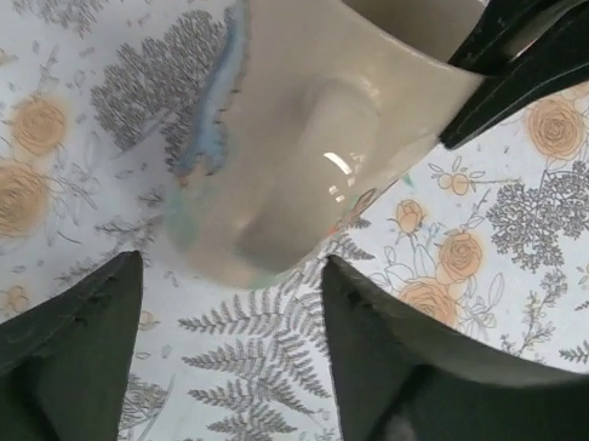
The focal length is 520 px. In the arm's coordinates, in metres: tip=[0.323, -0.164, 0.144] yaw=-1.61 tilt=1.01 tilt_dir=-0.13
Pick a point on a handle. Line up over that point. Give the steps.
Handle: at (314, 192)
Spot straight below the gripper: (228, 266)
Gap right in the picture ≈ 0.018 m
Gap up in the picture ≈ 0.019 m
Picture right, in the arm's axes = (cos(yaw), sin(yaw)) = (cos(-1.61), sin(-1.61)) = (-0.039, -0.999)
Picture up, in the arm's axes = (-sin(yaw), cos(yaw)) = (0.999, -0.039)
Move = gap right × picture right + gap up × picture up = 0.018 × (-0.039, -0.999) + 0.019 × (0.999, -0.039) = (0.018, -0.019) m
Target = tip + move = (0.323, -0.164) + (0.018, -0.019) = (0.341, -0.183) m
Distance to move = √(0.018² + (-0.019)²) = 0.026 m
Lined up before the move (within 0.02 m)? 0.026 ≥ 0.02, so no
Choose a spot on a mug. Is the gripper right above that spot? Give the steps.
Mug: at (331, 95)
Spot straight below the gripper: (228, 266)
Gap right in the picture ≈ 0.024 m
Gap up in the picture ≈ 0.045 m
Picture right, in the arm's axes = (cos(yaw), sin(yaw)) = (cos(-1.61), sin(-1.61)) = (-0.039, -0.999)
Picture up, in the arm's axes = (-sin(yaw), cos(yaw)) = (0.999, -0.039)
Move = gap right × picture right + gap up × picture up = 0.024 × (-0.039, -0.999) + 0.045 × (0.999, -0.039) = (0.044, -0.026) m
Target = tip + move = (0.323, -0.164) + (0.044, -0.026) = (0.367, -0.190) m
Distance to move = √(0.044² + (-0.026)²) = 0.051 m
Lined up (within 0.02 m)? 0.051 ≥ 0.02, so no
